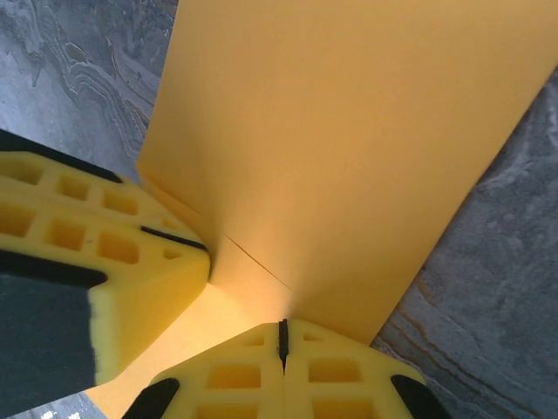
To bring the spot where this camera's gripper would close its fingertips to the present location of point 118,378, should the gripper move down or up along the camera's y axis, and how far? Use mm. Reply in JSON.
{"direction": "down", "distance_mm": 43}

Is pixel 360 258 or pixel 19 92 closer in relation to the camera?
pixel 360 258

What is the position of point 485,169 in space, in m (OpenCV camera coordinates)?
(0.038, -0.007, 0.063)

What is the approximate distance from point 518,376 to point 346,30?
0.078 m

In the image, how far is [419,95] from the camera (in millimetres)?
67

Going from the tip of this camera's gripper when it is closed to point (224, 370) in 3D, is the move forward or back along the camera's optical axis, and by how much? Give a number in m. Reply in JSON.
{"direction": "back", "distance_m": 0.022}

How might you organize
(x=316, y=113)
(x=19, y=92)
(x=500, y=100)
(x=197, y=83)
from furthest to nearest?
(x=19, y=92) → (x=197, y=83) → (x=316, y=113) → (x=500, y=100)

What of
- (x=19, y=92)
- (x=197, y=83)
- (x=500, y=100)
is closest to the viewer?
(x=500, y=100)

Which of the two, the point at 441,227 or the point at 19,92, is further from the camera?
the point at 19,92

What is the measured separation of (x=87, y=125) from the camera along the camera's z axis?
13.9 centimetres

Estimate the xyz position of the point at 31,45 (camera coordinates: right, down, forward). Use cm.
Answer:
(-11.4, -7.6, 15.5)

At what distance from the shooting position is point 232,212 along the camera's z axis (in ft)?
0.329

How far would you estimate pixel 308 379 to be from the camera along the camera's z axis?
0.063 metres

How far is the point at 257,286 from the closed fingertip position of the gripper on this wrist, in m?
0.016

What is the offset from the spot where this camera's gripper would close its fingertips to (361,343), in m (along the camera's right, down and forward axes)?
(0.019, -0.003, -0.010)

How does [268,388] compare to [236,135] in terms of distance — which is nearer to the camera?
[268,388]

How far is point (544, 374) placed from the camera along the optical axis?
2.47 inches

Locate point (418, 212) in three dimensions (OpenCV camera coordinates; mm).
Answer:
(29, 1, 71)

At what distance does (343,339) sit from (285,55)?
0.069m

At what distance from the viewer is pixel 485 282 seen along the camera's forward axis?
6.6cm

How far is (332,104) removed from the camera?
7.8 cm

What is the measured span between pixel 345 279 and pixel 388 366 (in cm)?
2.2

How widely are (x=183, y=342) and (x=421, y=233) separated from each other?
0.094m

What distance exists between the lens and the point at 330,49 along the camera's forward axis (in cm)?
7.6

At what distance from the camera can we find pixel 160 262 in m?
0.088

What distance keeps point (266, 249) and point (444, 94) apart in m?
0.057
